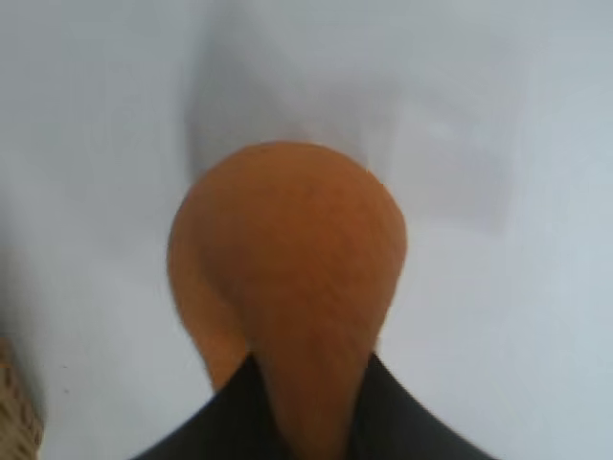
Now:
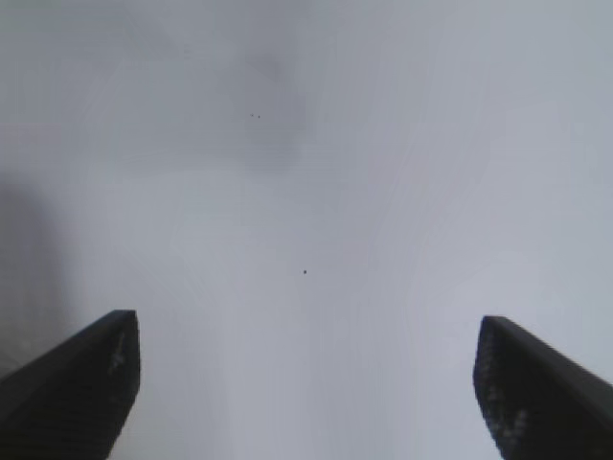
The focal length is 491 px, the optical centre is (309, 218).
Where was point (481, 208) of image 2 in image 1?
out of view
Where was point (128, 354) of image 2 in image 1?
on the gripper
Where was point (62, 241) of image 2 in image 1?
out of view
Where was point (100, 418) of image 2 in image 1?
on the gripper
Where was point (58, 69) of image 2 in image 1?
out of view
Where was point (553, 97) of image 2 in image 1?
out of view
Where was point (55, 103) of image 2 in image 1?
out of view
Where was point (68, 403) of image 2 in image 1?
on the gripper
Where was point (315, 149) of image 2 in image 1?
out of view
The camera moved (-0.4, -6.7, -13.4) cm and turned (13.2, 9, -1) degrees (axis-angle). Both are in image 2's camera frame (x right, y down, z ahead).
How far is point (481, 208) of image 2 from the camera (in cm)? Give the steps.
In image 1: out of view, so can't triangulate
Depth ≈ 27.2 cm
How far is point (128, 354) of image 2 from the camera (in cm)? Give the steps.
In image 1: it moves with the camera, so can't triangulate
Depth ≈ 11.3 cm
